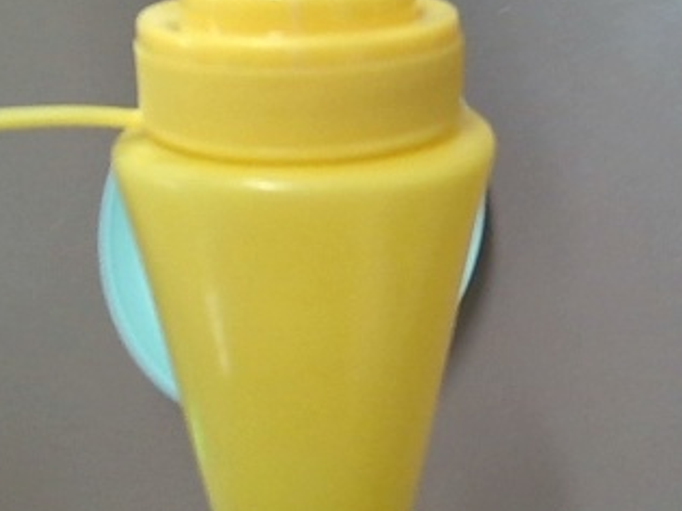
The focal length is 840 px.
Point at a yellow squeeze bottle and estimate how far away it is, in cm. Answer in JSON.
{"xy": [302, 165], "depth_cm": 7.6}
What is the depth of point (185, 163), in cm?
7.7
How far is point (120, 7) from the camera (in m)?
0.48
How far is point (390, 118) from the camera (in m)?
0.08
